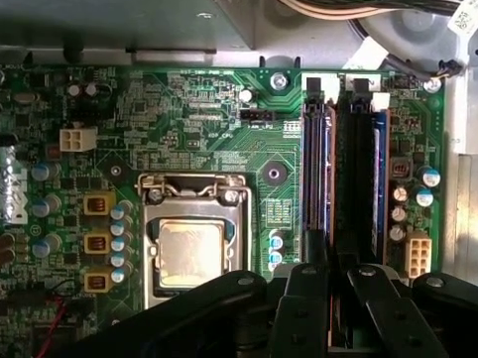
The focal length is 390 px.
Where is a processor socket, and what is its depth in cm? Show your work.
Pixel: (191, 248)
Endpoints: (159, 254), (224, 254)
Size in pixels = 224 - 159 = 65 px
Real size ≈ 3.0 cm
Distance = focal length · real size / size in pixels = 390 · 3.0 / 65 = 18.0 cm
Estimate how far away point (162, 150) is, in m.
0.184
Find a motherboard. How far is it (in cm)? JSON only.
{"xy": [138, 183], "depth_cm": 18.0}
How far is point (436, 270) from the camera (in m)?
0.189
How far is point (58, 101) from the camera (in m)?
0.183
